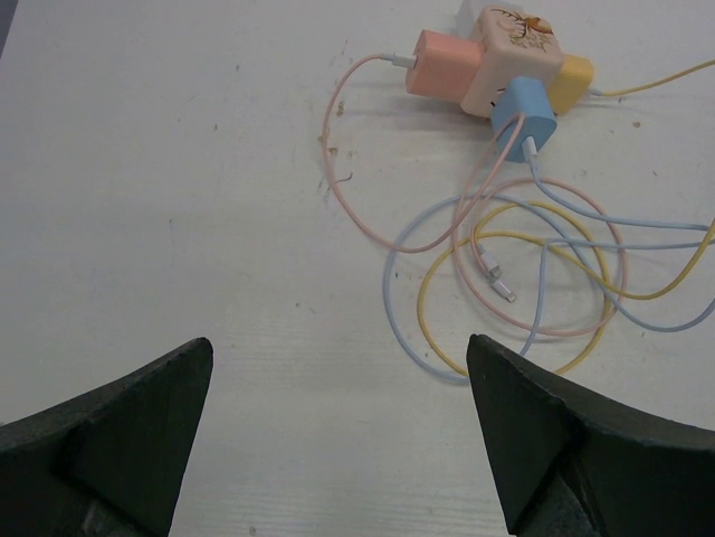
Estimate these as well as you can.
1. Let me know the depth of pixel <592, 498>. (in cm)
7.2
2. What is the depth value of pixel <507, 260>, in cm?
33.7
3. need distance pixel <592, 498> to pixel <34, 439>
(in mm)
94
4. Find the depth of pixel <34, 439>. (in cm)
7.2
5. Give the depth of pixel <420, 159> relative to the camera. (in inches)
14.2
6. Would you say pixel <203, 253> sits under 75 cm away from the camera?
yes
